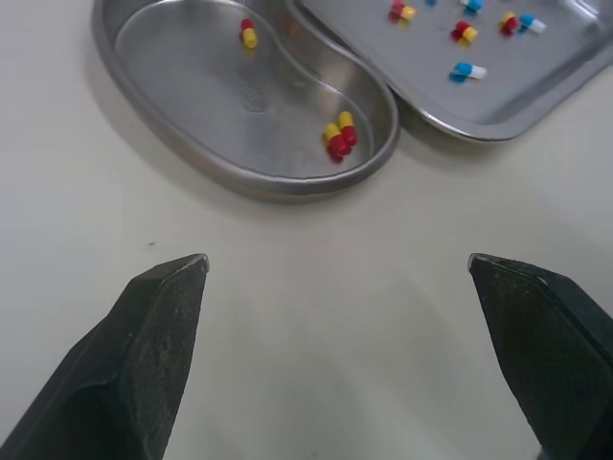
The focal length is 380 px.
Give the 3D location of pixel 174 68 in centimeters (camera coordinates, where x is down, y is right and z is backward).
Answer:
(-8.4, -7.0, -19.6)

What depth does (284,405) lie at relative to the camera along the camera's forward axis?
0.12 meters

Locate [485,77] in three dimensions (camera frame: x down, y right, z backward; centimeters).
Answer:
(-10.5, 12.2, -25.8)

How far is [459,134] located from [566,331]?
0.486ft

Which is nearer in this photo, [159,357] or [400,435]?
[159,357]

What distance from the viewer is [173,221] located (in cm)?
15.1

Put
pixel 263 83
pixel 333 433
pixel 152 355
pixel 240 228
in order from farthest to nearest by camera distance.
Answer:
pixel 263 83, pixel 240 228, pixel 333 433, pixel 152 355

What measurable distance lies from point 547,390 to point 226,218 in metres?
0.12

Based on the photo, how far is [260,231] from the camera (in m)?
0.16

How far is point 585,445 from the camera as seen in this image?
6.1 cm

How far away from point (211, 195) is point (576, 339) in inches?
5.35

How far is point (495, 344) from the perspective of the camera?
0.292 ft

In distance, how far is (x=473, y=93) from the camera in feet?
0.80

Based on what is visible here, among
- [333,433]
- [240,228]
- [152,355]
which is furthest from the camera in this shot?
[240,228]

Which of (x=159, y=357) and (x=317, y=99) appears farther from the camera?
(x=317, y=99)

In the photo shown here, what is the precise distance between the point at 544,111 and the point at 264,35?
0.563ft

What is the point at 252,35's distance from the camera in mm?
216

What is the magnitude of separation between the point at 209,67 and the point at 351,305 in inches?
5.80

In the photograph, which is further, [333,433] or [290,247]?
[290,247]

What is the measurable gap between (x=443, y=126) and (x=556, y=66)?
17.2 centimetres

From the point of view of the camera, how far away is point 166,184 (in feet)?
0.52

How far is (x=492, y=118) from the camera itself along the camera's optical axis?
23.4cm

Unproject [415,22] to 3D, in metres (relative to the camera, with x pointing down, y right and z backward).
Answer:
(-0.150, 0.078, -0.271)
